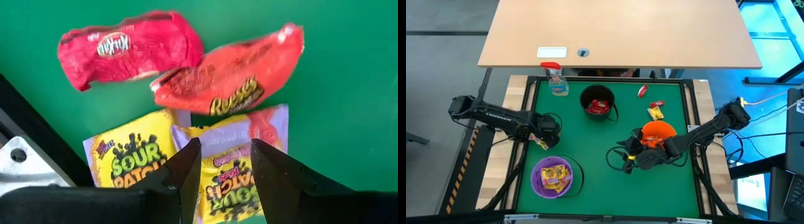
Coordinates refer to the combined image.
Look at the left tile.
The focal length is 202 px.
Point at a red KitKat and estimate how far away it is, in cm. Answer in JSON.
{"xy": [127, 48], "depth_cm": 10.7}
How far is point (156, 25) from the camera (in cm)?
10.8
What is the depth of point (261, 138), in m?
0.122
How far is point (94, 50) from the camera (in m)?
0.107
